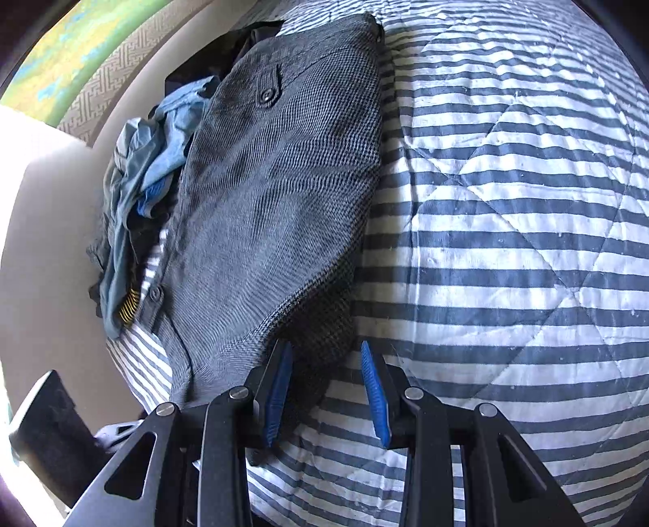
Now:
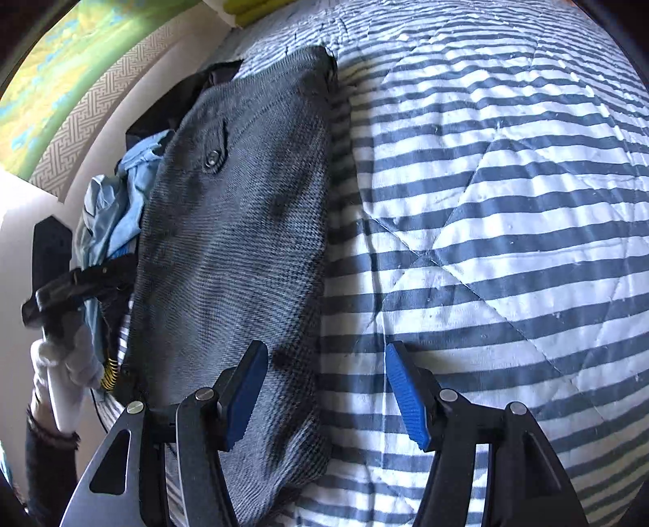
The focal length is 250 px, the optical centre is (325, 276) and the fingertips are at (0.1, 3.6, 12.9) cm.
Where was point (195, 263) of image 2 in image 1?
[244, 179]
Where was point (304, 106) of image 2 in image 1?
[360, 58]
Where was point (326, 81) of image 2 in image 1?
[376, 42]
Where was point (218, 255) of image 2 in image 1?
[278, 167]
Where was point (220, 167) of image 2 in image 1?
[274, 102]
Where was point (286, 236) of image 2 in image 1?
[345, 153]
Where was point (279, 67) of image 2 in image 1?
[333, 27]
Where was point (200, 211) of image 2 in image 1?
[249, 139]
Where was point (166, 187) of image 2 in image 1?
[217, 118]
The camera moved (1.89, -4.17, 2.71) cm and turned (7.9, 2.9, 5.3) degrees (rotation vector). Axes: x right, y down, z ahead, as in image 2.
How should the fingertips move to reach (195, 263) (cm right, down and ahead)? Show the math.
Match in image 1: (244, 179)
Lens distortion: too large to triangulate
Estimated depth ≈ 18.1 cm
Right of the camera ≈ -10.4 cm
Down from the camera ≈ -1.0 cm
Offset = (right, down, depth) - fingertips = (-10.4, -1.0, 18.1) - (0.1, 3.6, 12.9) = (-10.5, -4.6, 5.2) cm
Would closing now pinch that exact spot? no
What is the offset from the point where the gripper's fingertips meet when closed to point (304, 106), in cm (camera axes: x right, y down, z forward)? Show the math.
Match in image 1: (360, 58)
Lens distortion: too large to triangulate
Estimated depth ≈ 15.2 cm
Right of the camera ≈ -1.5 cm
Down from the camera ≈ -12.5 cm
Offset = (right, down, depth) - fingertips = (-1.5, -12.5, 15.2) - (0.1, 3.6, 12.9) = (-1.6, -16.1, 2.3) cm
Would closing now pinch that exact spot? no
